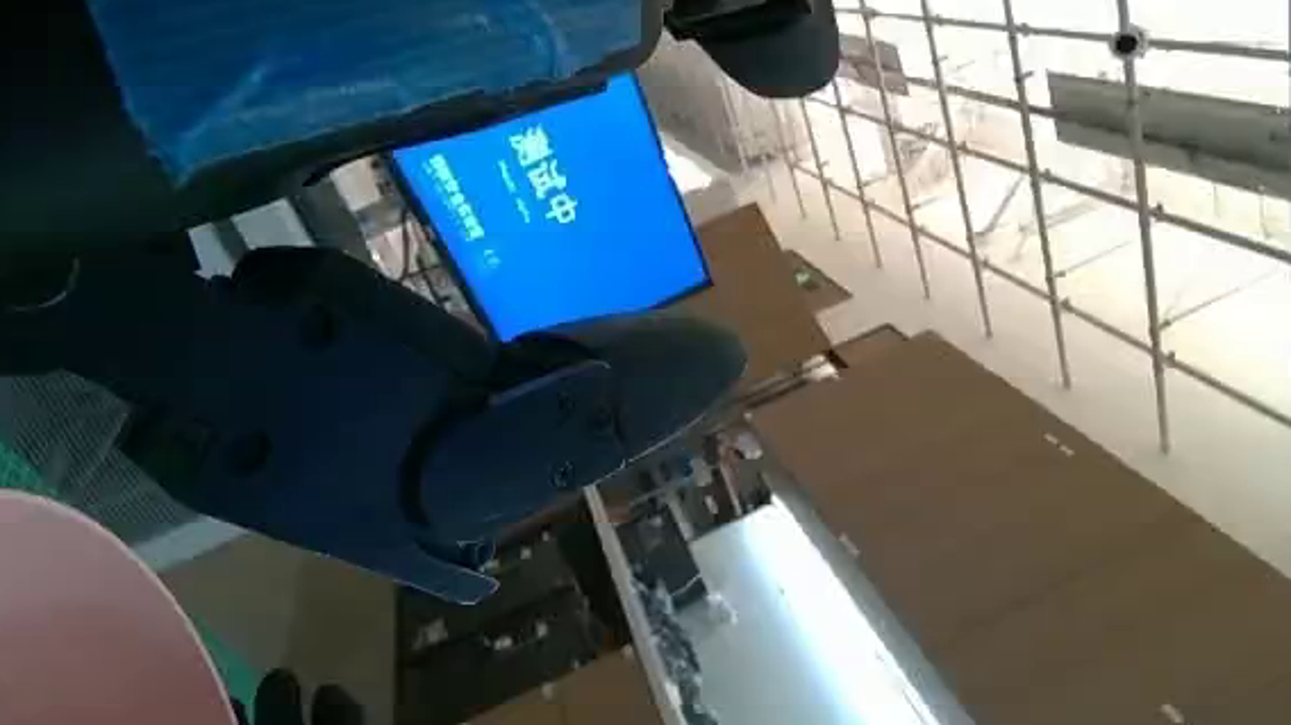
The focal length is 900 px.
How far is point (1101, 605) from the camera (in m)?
2.493
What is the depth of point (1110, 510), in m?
2.781
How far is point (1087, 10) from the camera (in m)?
2.959
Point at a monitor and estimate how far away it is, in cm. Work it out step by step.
Location: (553, 207)
Opposite edges: (449, 254), (671, 179)
Apparent span = √((671 − 449)² + (254 − 179)²) = 234 px
Physical span ≈ 35.9 cm
Depth = focal length × physical span ÷ apparent span = 900 × 35.9 ÷ 234 = 138.1 cm
